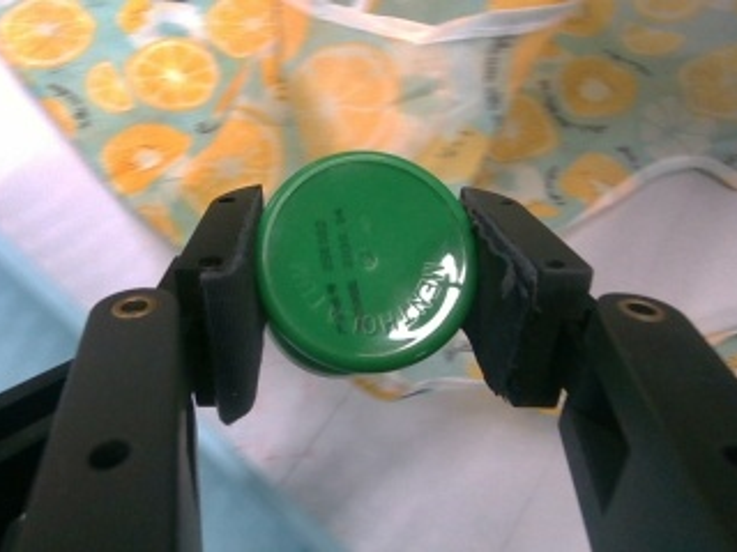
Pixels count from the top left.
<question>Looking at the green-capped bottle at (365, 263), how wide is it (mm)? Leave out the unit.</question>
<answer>36</answer>
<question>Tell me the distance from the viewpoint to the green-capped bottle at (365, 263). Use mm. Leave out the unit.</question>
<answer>79</answer>
